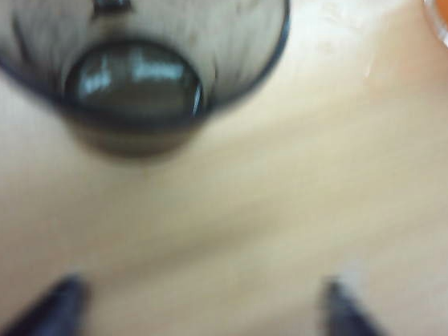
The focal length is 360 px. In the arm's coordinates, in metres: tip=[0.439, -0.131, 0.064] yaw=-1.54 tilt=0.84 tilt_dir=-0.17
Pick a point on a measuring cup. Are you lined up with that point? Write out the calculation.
Measuring cup: at (132, 47)
Spot straight below the gripper: (192, 286)
Offset right in the picture ≈ -0.025 m
Offset up in the picture ≈ 0.074 m
Picture right, in the arm's axes = (cos(yaw), sin(yaw)) = (cos(-1.54), sin(-1.54)) = (0.031, -1.000)
Picture up, in the arm's axes = (-sin(yaw), cos(yaw)) = (1.000, 0.031)
Move = offset right × picture right + offset up × picture up = -0.025 × (0.031, -1.000) + 0.074 × (1.000, 0.031) = (0.073, 0.027) m
Goal = tip + move = (0.439, -0.131) + (0.073, 0.027) = (0.512, -0.104) m
Distance to move = √(0.073² + 0.027²) = 0.078 m
Lined up (within 0.02 m)? 0.078 ≥ 0.02, so no
